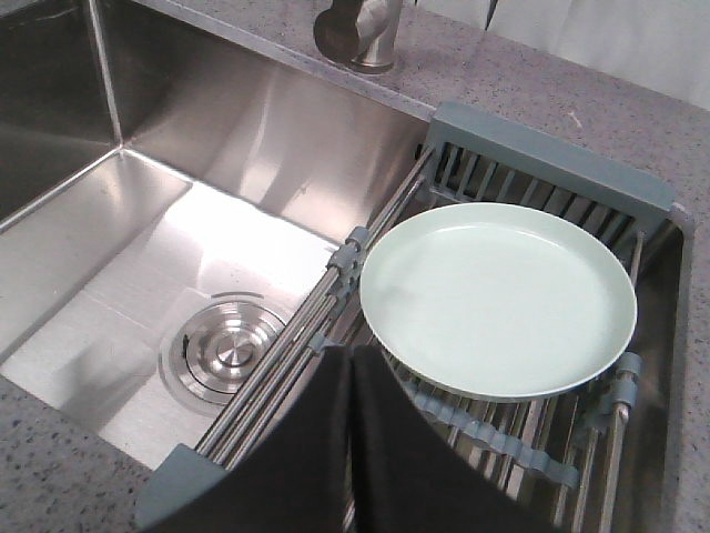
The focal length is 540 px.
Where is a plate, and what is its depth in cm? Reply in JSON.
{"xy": [499, 300], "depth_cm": 36.6}
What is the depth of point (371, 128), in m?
0.489
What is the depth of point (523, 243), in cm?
39.5
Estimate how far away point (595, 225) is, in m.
0.416
